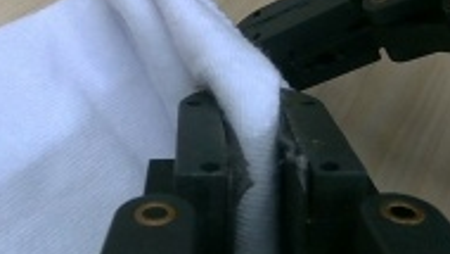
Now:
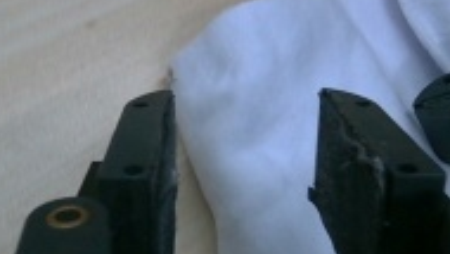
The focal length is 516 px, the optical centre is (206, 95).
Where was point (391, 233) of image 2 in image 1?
on the gripper
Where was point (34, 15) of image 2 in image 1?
out of view
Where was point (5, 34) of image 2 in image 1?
out of view
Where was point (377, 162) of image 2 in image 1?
on the gripper
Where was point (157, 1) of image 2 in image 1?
out of view
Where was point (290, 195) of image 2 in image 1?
out of view
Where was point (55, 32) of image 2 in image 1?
out of view
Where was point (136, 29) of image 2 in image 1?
out of view
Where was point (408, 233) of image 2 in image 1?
on the gripper
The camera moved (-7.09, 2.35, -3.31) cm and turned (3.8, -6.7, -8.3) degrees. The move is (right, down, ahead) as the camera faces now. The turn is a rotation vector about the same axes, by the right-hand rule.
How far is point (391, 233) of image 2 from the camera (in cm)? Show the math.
In image 1: it moves with the camera, so can't triangulate
Depth by eye ≈ 7.2 cm
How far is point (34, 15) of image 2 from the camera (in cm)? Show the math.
In image 1: out of view, so can't triangulate
Depth by eye ≈ 14.4 cm
